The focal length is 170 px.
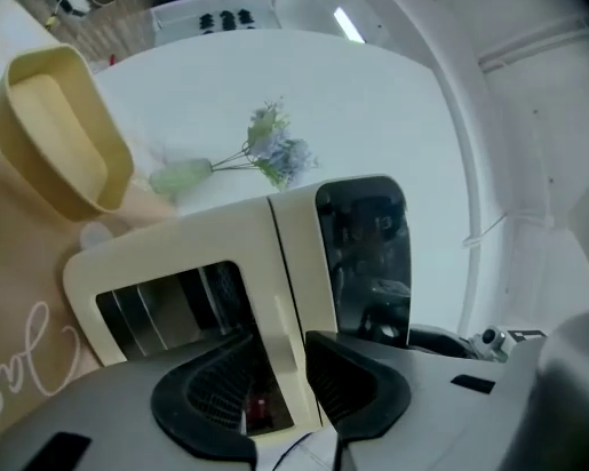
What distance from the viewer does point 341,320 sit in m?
0.11

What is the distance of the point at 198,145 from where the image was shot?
1.165ft

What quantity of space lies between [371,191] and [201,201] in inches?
13.70

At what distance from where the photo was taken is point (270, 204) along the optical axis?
9.7cm

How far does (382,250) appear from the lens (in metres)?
0.11

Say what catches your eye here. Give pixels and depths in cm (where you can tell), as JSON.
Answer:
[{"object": "door", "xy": [170, 240], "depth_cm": 8.6}, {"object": "dark glass panel", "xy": [364, 255]}, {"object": "cream bar", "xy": [289, 289], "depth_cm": 9.8}]

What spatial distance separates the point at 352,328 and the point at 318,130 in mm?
474

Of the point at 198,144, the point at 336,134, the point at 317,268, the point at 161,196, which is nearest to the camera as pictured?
the point at 317,268

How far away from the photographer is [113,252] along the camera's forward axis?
0.258 feet

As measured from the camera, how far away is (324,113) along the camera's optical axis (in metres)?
0.43

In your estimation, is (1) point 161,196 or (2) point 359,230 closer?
(2) point 359,230

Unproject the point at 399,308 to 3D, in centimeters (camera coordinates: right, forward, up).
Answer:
(8.5, 12.2, -5.6)

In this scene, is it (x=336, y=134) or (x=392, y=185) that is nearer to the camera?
(x=392, y=185)

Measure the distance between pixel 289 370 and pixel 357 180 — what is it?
0.424ft

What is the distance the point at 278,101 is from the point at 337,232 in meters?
0.47

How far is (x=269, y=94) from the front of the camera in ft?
1.30

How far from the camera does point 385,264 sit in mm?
114

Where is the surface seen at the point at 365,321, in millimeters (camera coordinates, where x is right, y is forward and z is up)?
(54, 117, -63)
